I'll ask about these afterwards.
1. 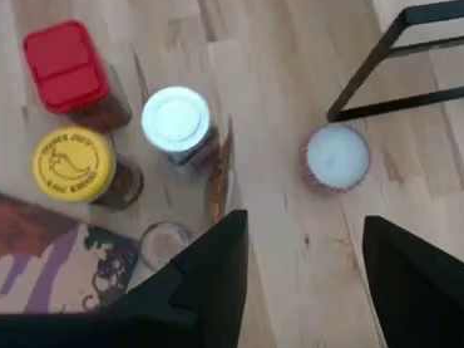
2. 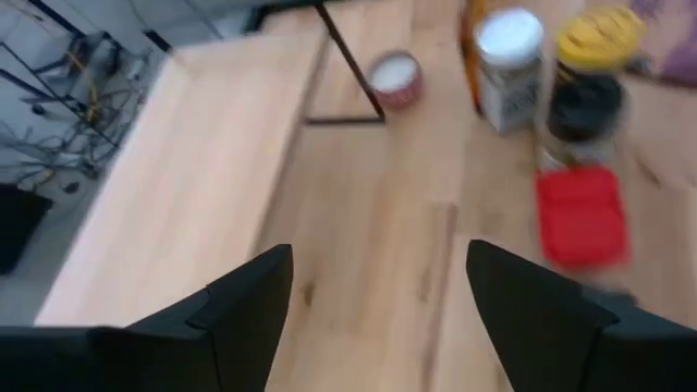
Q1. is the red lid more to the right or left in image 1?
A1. left

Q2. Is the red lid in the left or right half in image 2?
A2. right

